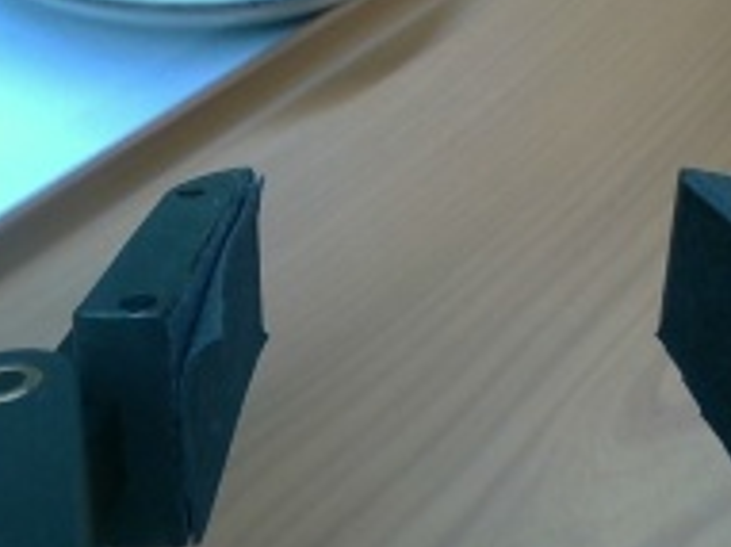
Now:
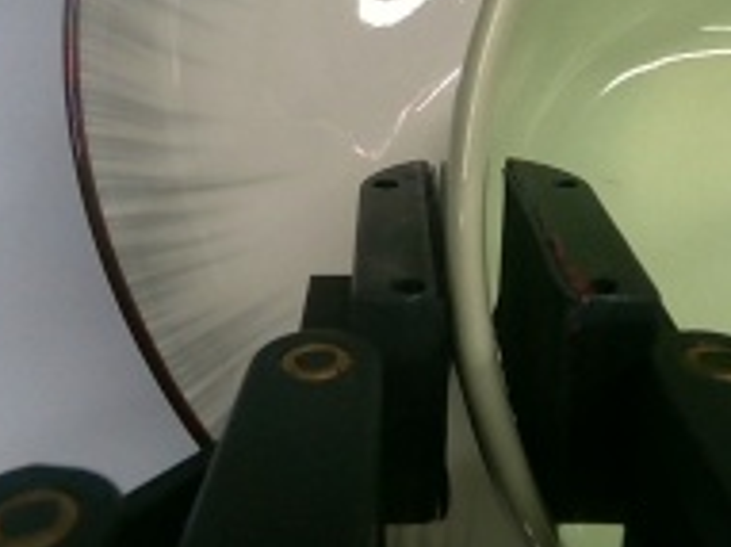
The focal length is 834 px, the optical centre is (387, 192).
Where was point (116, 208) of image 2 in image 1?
out of view
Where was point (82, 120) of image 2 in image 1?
out of view
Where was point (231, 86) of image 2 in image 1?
out of view
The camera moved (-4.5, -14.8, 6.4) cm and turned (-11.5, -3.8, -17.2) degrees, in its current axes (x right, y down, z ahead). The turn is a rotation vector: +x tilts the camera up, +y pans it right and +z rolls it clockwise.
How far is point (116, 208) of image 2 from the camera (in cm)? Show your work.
Same point in image 1: out of view, so can't triangulate
Estimated depth ≈ 10.4 cm
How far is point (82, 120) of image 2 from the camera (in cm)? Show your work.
Same point in image 1: out of view, so can't triangulate
Estimated depth ≈ 10.3 cm
